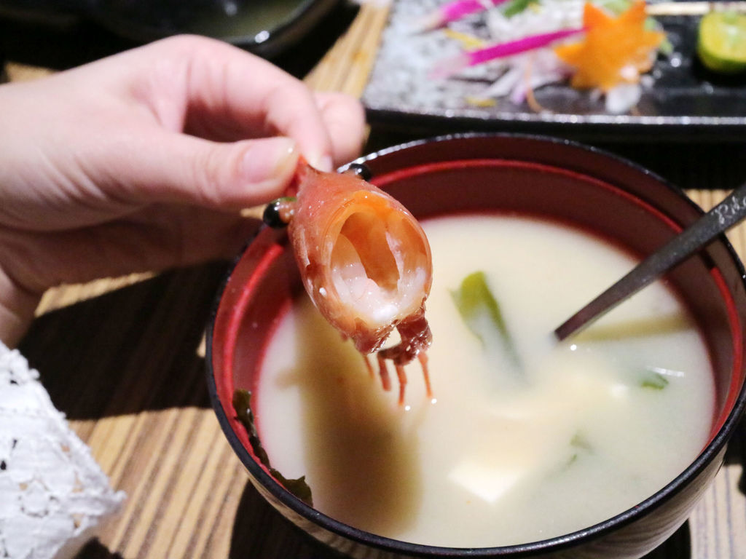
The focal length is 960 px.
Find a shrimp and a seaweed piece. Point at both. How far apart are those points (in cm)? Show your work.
Shrimp: at (361, 266), depth ≈ 20.2 cm
Seaweed piece: at (259, 450), depth ≈ 22.5 cm
Gap in the image plane ≈ 4.9 cm
Depth gap = 22.5 - 20.2 = 2.3 cm
Total distance = sqrt(gap in the image plane^2 + depth gap^2) = sqrt(4.9^2 + 2.3^2) = 5.4 cm
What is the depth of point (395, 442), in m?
0.243
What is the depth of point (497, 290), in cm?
27.5
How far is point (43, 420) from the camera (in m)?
0.239
